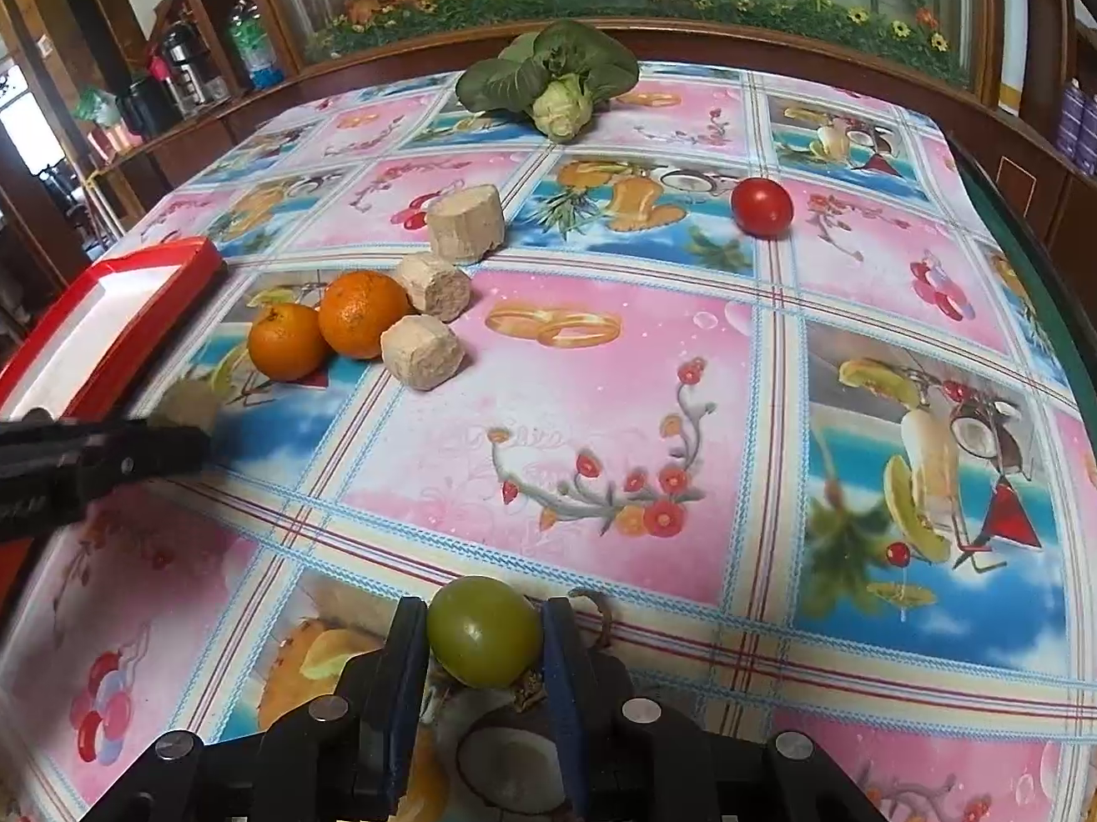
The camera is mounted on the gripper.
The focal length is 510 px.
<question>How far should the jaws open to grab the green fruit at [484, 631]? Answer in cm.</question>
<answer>~2.6 cm</answer>
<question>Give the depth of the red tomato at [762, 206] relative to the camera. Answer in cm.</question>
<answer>~18.4 cm</answer>
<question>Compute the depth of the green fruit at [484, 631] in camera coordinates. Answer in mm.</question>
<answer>~106 mm</answer>
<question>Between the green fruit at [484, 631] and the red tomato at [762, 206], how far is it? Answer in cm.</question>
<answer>~21.8 cm</answer>
